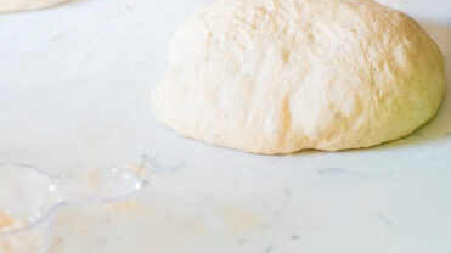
Range to the ball of bread dough at 299,73? Roughly 85.8 centimeters.
